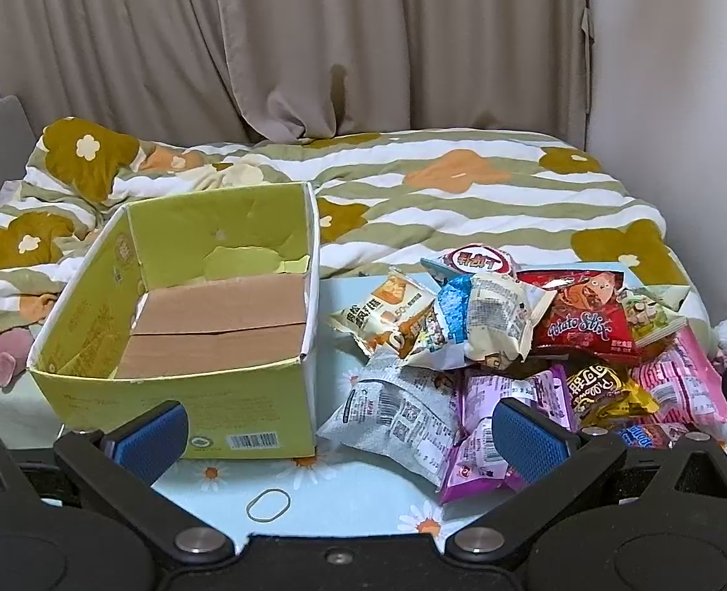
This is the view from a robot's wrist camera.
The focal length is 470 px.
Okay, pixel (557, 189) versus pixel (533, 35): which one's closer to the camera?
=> Comparing pixel (557, 189) and pixel (533, 35), the smaller distance from the camera belongs to pixel (557, 189).
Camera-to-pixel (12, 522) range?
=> Looking through the camera, pixel (12, 522) is about 5.1 cm away.
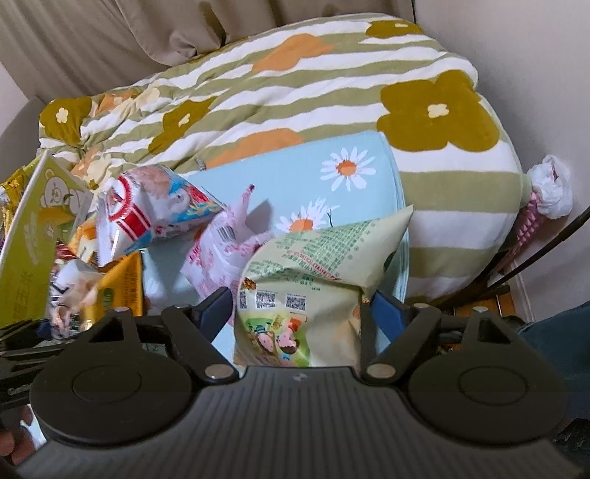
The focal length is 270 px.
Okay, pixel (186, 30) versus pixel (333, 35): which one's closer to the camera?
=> Comparing pixel (186, 30) and pixel (333, 35), the smaller distance from the camera belongs to pixel (333, 35).
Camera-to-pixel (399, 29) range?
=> Looking through the camera, pixel (399, 29) is about 70.3 cm away.
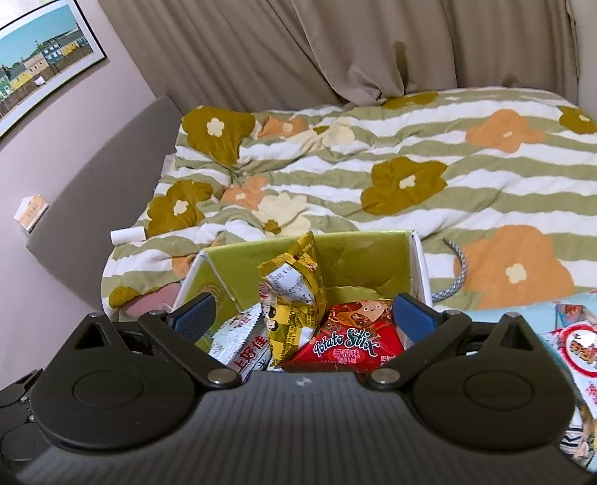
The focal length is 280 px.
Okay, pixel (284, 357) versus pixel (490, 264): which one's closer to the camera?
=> Comparing pixel (284, 357) and pixel (490, 264), the smaller distance from the camera belongs to pixel (284, 357).
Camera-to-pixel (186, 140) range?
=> Looking through the camera, pixel (186, 140) is about 103.9 cm away.
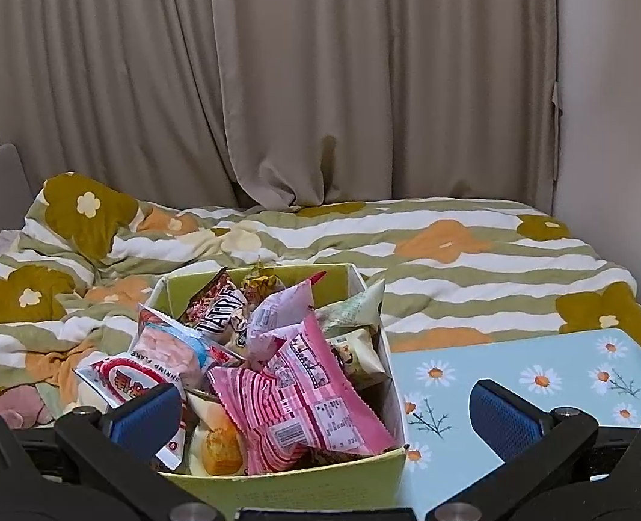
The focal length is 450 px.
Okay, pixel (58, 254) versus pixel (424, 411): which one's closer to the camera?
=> Comparing pixel (58, 254) and pixel (424, 411), the smaller distance from the camera belongs to pixel (424, 411).
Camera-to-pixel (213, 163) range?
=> Looking through the camera, pixel (213, 163) is about 156.0 cm away.
